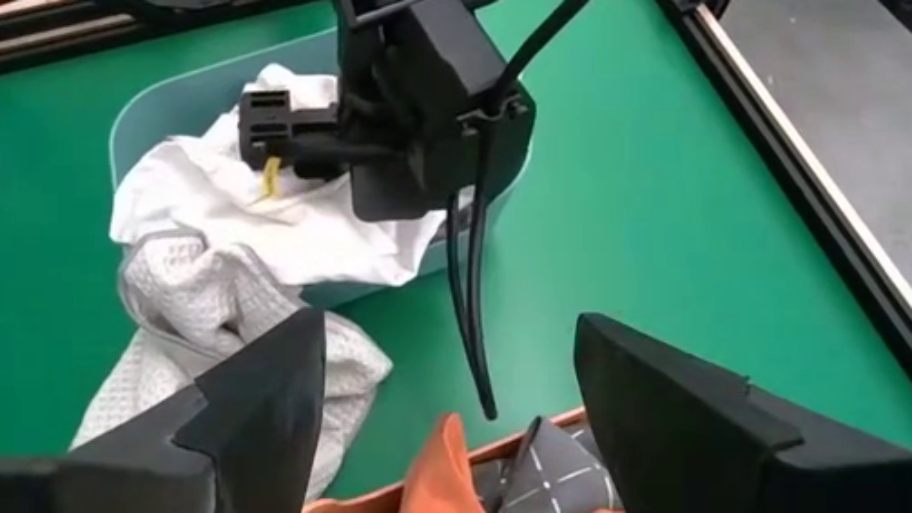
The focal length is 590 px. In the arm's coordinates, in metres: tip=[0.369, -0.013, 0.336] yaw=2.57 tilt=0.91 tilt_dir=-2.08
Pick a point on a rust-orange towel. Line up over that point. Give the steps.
Rust-orange towel: pixel (419, 493)
Where the gripper would land: (458, 499)
Error right in the picture ≈ -0.020 m
Error up in the picture ≈ 0.003 m
Picture right, in the arm's axes = (cos(yaw), sin(yaw)) = (cos(2.57), sin(2.57)) = (-0.841, 0.541)
Picture up, in the arm's axes = (-sin(yaw), cos(yaw)) = (-0.541, -0.841)
Move = error right · picture right + error up · picture up = -0.020 · (-0.841, 0.541) + 0.003 · (-0.541, -0.841) = (0.015, -0.013) m
Target = tip + move = (0.369, -0.013) + (0.015, -0.013) = (0.384, -0.026) m
Length of the move = √(0.015² + (-0.013)²) = 0.01985 m
Lined up to begin with (within 0.02 m)? 0.01985 < 0.02, so yes
